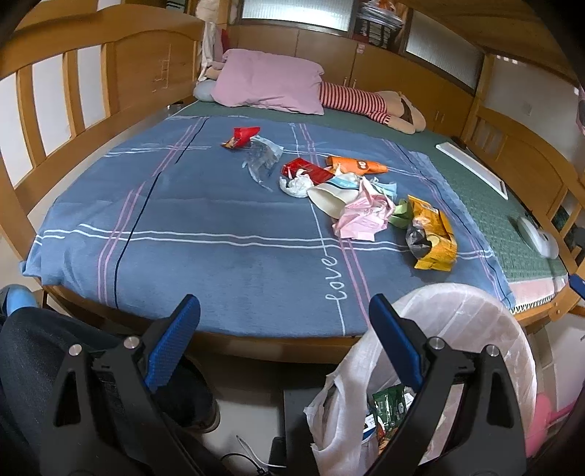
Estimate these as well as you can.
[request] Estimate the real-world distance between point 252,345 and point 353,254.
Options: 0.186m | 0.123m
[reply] 0.186m
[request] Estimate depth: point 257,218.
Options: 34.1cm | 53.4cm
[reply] 34.1cm
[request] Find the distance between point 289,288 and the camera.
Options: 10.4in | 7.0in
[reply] 10.4in
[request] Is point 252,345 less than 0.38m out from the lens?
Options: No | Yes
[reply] Yes
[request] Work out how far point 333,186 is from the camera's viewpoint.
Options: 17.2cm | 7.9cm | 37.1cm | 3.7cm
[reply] 37.1cm
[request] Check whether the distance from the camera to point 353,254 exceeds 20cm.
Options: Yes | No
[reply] Yes
